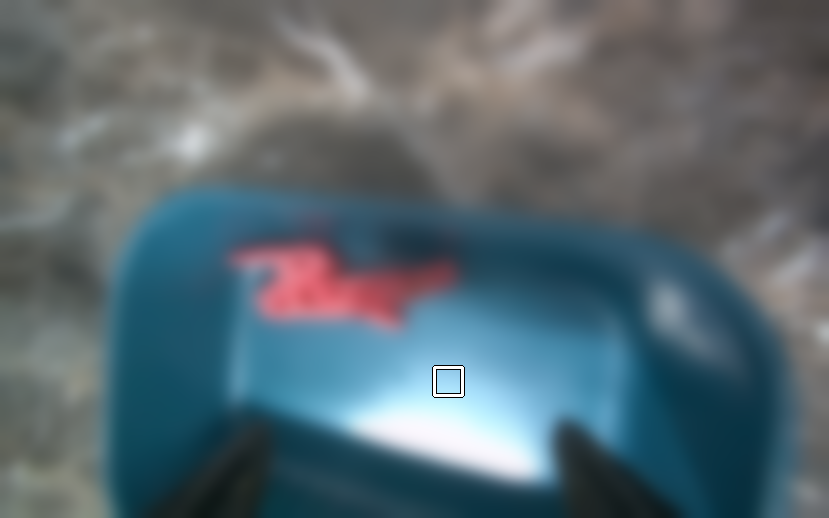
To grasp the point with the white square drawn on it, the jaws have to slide right.
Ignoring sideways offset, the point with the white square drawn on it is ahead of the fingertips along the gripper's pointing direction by two inches.
